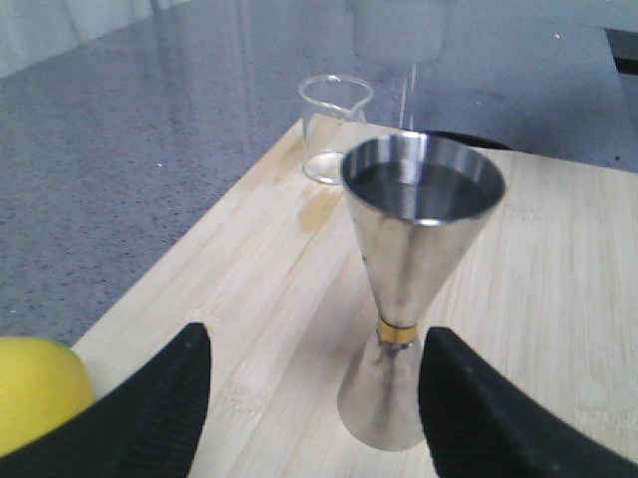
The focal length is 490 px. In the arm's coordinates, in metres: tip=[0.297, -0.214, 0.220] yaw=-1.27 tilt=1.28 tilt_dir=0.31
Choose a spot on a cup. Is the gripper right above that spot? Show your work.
Cup: at (324, 105)
Going straight down, the gripper lands: below the picture
Gap right in the picture ≈ 0.004 m
Gap up in the picture ≈ 0.220 m
Picture right, in the arm's axes = (cos(yaw), sin(yaw)) = (cos(-1.27), sin(-1.27)) = (0.296, -0.955)
Picture up, in the arm's axes = (-sin(yaw), cos(yaw)) = (0.955, 0.296)
Move = gap right · picture right + gap up · picture up = 0.004 · (0.296, -0.955) + 0.220 · (0.955, 0.296) = (0.211, 0.061) m
Goal = tip + move = (0.297, -0.214) + (0.211, 0.061) = (0.508, -0.153) m
Distance to move = √(0.211² + 0.061²) = 0.220 m
Lined up (within 0.02 m)? 0.220 ≥ 0.02, so no
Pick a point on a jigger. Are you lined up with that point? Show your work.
Jigger: at (424, 193)
Going straight down, the gripper lands: below the picture
Gap right in the picture ≈ 0.035 m
Gap up in the picture ≈ 0.058 m
Picture right, in the arm's axes = (cos(yaw), sin(yaw)) = (cos(-1.27), sin(-1.27)) = (0.296, -0.955)
Picture up, in the arm's axes = (-sin(yaw), cos(yaw)) = (0.955, 0.296)
Move = gap right · picture right + gap up · picture up = 0.035 · (0.296, -0.955) + 0.058 · (0.955, 0.296) = (0.066, -0.016) m
Goal = tip + move = (0.297, -0.214) + (0.066, -0.016) = (0.363, -0.230) m
Distance to move = √(0.066² + (-0.016)²) = 0.068 m
Lined up (within 0.02 m)? 0.068 ≥ 0.02, so no
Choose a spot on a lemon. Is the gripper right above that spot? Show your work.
Lemon: at (45, 385)
Going straight down, the gripper lands: below the picture
Gap right in the picture ≈ -0.089 m
Gap up in the picture ≈ 0.022 m
Picture right, in the arm's axes = (cos(yaw), sin(yaw)) = (cos(-1.27), sin(-1.27)) = (0.296, -0.955)
Picture up, in the arm's axes = (-sin(yaw), cos(yaw)) = (0.955, 0.296)
Move = gap right · picture right + gap up · picture up = -0.089 · (0.296, -0.955) + 0.022 · (0.955, 0.296) = (-0.005, 0.092) m
Goal = tip + move = (0.297, -0.214) + (-0.005, 0.092) = (0.292, -0.122) m
Distance to move = √((-0.005)² + 0.092²) = 0.092 m
Lined up (within 0.02 m)? 0.092 ≥ 0.02, so no
